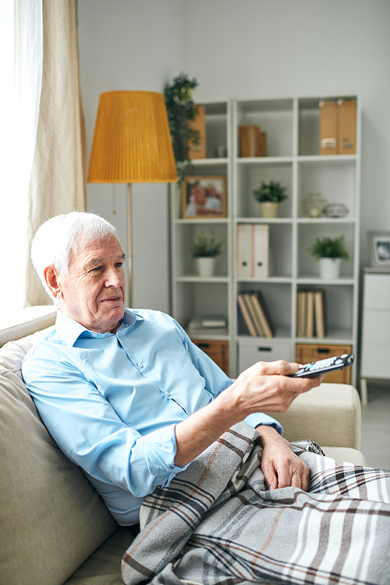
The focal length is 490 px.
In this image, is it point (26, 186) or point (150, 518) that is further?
point (26, 186)

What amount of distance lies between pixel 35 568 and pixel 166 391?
45 centimetres

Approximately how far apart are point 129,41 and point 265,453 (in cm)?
220

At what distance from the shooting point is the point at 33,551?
34.5 inches

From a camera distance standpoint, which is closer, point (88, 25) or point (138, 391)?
point (138, 391)

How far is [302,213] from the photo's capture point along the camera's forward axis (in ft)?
11.2

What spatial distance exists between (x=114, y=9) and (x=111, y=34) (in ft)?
0.42

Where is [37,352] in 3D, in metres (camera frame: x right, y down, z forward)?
(-0.36, 0.14, 1.13)

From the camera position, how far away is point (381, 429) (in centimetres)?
273

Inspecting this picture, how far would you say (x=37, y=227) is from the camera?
1.64 meters

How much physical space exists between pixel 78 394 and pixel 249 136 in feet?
8.12

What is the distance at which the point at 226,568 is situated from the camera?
0.88m

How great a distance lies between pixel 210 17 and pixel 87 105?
178 centimetres

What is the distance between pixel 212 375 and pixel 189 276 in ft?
6.13

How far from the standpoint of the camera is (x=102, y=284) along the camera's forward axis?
1.18 meters

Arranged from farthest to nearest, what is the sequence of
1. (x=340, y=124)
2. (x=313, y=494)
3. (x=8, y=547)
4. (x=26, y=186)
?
(x=340, y=124) > (x=26, y=186) > (x=313, y=494) > (x=8, y=547)

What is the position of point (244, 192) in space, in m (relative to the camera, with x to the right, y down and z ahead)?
(0.34, -0.68, 3.37)

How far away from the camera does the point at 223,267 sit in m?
3.60

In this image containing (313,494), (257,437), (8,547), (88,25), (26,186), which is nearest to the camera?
(8,547)

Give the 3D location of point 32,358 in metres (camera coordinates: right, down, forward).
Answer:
(-0.36, 0.15, 1.11)

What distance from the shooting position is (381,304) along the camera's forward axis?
9.88ft

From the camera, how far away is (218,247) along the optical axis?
133 inches
